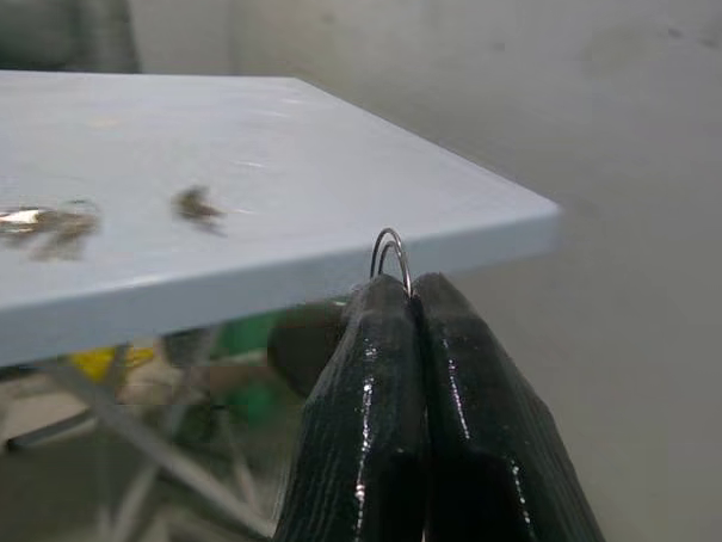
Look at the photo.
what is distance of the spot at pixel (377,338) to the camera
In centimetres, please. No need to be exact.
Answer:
Roughly 7 centimetres.
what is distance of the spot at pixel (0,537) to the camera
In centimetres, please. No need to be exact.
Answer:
Roughly 84 centimetres.
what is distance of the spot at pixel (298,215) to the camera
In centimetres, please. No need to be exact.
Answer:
Roughly 39 centimetres.
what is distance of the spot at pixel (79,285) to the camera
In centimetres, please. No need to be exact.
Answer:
Roughly 28 centimetres.
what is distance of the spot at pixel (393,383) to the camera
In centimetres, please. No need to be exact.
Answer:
Roughly 6 centimetres.
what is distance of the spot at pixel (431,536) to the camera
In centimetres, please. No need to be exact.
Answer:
Roughly 7 centimetres.
